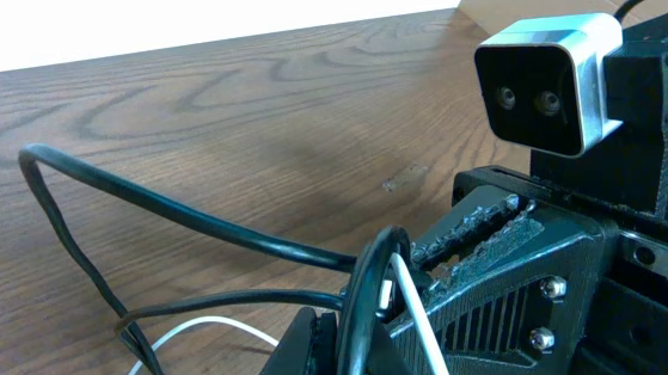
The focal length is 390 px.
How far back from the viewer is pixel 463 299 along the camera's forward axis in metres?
0.119

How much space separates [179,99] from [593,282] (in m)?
0.432

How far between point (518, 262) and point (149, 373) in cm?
26.7

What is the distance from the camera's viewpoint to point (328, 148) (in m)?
0.469

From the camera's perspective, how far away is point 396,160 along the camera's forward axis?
0.495 metres

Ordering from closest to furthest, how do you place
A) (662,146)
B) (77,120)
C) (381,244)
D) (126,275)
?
(381,244) → (662,146) → (126,275) → (77,120)

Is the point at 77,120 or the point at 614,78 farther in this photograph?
the point at 77,120

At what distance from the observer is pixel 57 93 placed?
15.63 inches

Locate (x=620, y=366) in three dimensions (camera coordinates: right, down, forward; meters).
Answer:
(0.097, 0.061, 0.129)

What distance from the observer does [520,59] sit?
127mm

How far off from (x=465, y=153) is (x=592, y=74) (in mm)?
450

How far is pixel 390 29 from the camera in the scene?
711 millimetres

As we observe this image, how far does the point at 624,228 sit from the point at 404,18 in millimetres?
717

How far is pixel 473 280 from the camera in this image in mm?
120

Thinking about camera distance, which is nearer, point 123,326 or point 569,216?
point 569,216

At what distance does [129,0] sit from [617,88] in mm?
469

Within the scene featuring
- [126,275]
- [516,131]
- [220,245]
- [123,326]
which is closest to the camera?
[516,131]

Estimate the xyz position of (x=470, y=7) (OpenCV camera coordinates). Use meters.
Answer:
(0.302, -0.398, 0.856)

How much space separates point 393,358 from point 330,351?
0.63 inches

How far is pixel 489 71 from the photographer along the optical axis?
13.8 centimetres

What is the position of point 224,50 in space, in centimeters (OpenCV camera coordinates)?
(-14.7, -18.3, 52.2)

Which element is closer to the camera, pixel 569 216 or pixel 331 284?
pixel 569 216

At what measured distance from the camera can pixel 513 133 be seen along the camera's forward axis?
0.470 ft
